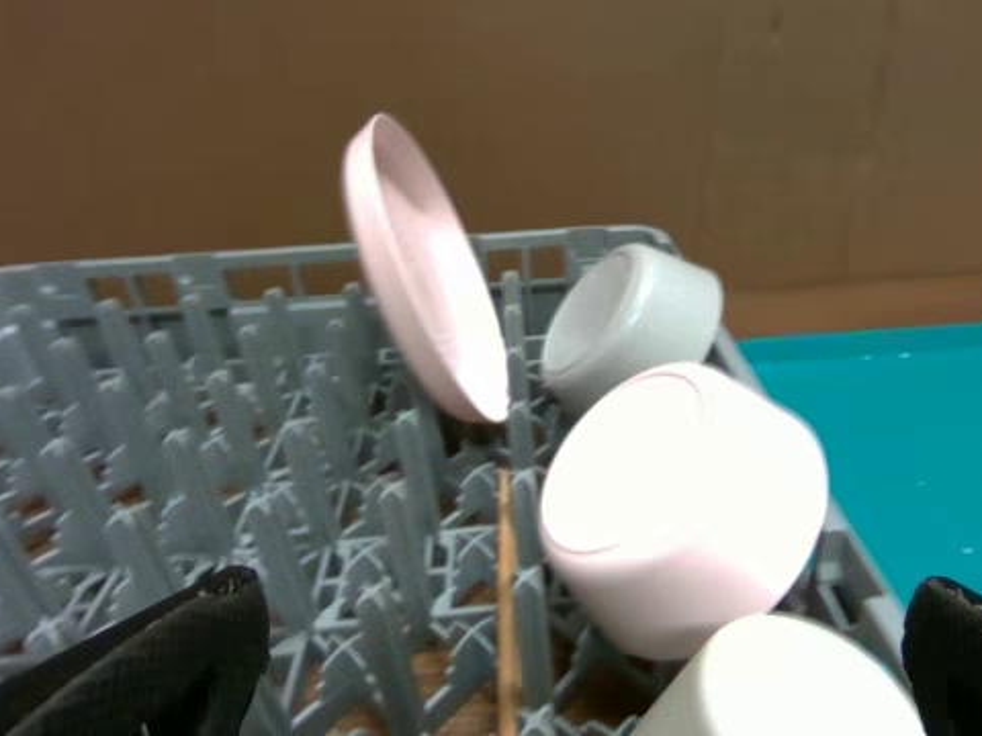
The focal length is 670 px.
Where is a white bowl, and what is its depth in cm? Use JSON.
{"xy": [684, 493], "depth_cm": 21.9}
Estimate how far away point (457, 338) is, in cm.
41.2
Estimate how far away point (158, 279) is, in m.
0.484
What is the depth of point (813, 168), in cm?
57.9
